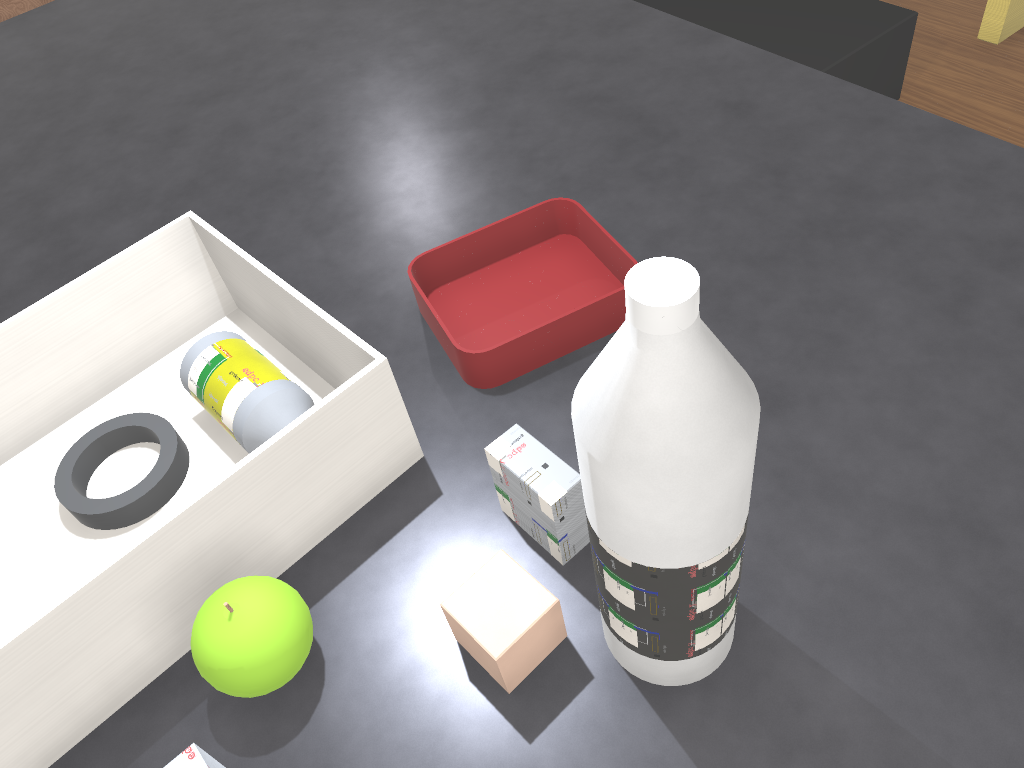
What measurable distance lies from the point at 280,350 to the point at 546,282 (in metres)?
0.264

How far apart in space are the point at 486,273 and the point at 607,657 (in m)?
0.410

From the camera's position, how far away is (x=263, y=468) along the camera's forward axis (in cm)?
56.9

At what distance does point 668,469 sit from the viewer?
363 millimetres

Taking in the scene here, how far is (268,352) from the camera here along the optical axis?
79.8cm

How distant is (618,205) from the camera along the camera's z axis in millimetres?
873

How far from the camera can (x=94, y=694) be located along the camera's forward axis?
1.837ft

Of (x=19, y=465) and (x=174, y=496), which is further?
(x=19, y=465)

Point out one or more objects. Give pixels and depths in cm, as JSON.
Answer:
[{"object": "tray", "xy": [522, 291], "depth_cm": 80.2}, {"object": "block", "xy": [505, 620], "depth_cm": 52.4}]

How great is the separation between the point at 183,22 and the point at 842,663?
1352mm

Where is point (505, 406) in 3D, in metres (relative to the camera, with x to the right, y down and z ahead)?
(-0.006, 0.019, 0.714)

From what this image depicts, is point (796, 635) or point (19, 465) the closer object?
point (796, 635)

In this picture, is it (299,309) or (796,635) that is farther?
(299,309)

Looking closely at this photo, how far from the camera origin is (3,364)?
0.709 m

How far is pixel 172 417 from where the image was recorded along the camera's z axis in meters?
0.760

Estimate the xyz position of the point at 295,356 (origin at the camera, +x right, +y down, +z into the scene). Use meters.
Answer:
(-0.206, -0.026, 0.789)

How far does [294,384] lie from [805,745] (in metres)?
0.460

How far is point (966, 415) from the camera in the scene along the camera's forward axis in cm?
63.9
